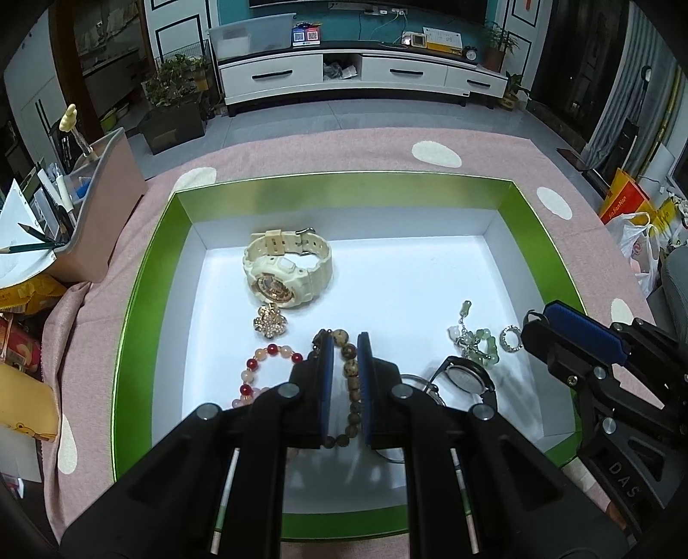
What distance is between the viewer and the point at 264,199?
0.184 meters

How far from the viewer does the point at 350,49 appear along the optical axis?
3.732ft

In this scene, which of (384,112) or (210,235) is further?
(384,112)

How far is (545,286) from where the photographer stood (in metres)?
0.155

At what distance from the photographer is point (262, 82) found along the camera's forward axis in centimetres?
119.9

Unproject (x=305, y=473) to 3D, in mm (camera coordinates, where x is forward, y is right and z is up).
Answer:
(129, -24, -126)

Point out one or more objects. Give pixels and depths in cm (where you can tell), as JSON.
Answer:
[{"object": "black watch", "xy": [466, 379], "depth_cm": 14.4}, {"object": "green jade charm bracelet", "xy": [479, 342]}, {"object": "cream watch", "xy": [285, 266], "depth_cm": 16.6}, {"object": "sparkly ring", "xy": [510, 339]}, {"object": "gold rhinestone brooch", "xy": [270, 324], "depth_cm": 17.4}, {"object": "plastic bag", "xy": [637, 245]}]

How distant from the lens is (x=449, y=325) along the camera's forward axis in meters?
0.189

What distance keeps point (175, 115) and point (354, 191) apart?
59.81 inches

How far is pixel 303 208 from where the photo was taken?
0.195 meters

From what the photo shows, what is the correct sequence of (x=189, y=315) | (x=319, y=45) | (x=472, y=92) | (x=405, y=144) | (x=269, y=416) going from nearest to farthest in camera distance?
(x=269, y=416) → (x=189, y=315) → (x=405, y=144) → (x=319, y=45) → (x=472, y=92)

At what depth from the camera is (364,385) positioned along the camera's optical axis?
8.4 centimetres

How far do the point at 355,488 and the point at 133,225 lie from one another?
349mm

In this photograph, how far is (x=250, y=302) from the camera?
196 mm

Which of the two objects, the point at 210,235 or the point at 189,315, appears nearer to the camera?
the point at 189,315

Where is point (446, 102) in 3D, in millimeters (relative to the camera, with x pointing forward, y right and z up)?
(1555, 760, 1262)

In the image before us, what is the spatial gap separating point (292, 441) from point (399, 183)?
0.566 feet

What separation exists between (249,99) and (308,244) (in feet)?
5.139
